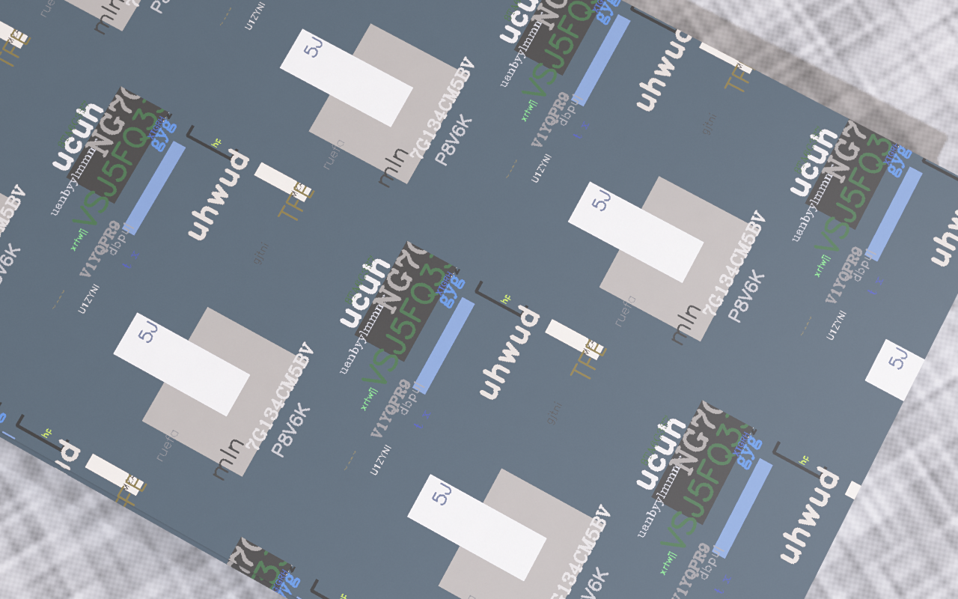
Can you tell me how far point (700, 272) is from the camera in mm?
240

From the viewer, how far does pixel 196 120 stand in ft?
0.80

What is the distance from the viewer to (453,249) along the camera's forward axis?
241 mm

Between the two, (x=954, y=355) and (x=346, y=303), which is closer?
(x=346, y=303)

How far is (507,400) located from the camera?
0.24 metres

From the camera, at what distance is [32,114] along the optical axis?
0.799ft

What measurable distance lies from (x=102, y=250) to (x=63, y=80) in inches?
1.25

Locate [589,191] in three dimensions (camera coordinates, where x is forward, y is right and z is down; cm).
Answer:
(24.2, 1.9, -1.9)

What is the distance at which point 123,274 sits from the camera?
0.787 ft

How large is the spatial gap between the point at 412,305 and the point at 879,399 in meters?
0.08

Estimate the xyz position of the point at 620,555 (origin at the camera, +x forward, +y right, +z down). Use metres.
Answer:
(0.234, 0.024, 0.044)

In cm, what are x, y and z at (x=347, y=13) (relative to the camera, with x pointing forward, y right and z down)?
(24.6, -2.4, -5.1)

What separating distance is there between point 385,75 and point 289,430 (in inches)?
2.56

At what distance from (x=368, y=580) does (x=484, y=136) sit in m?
0.08

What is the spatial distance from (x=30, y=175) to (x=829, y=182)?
14.1 centimetres

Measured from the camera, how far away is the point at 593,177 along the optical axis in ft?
0.80

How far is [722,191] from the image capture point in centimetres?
24.2

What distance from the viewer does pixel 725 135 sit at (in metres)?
0.24

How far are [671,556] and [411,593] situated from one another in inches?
1.76

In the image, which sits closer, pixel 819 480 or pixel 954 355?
pixel 819 480
